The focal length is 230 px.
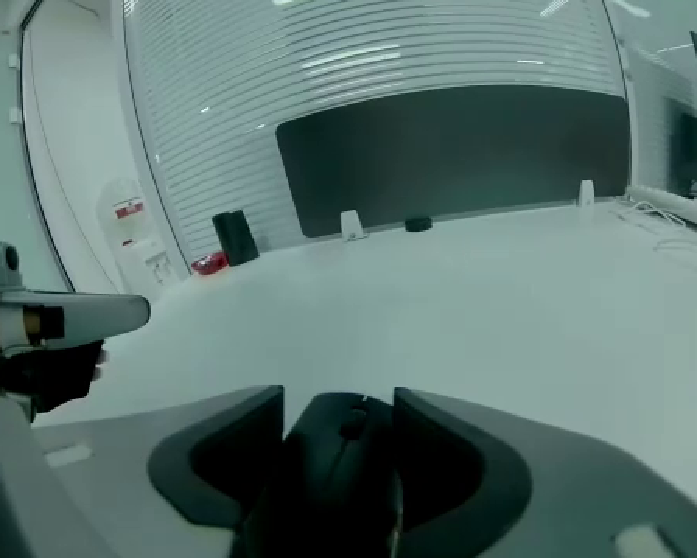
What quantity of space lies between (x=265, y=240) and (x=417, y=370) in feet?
1.581

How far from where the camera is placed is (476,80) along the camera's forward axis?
34.8cm

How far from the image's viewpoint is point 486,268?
0.265m

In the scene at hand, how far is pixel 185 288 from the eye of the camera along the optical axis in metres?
0.448

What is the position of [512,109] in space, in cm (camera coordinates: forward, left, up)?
(33.0, -30.8, 31.3)

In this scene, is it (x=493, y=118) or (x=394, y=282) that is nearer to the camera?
(x=394, y=282)

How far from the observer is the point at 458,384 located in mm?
144

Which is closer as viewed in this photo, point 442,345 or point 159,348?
point 442,345

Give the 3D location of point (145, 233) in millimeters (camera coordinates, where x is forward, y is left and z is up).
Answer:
(1372, 1481, 328)

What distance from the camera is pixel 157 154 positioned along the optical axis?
1.512 feet

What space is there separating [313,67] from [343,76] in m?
0.064

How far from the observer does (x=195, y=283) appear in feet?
1.499

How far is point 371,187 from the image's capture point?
16.97 inches

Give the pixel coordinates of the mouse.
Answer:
[327,507]

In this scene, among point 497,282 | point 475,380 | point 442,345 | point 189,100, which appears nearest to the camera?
point 475,380

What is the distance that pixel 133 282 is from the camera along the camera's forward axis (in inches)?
50.34

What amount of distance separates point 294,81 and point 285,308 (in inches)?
17.66

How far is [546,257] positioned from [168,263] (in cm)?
208.1
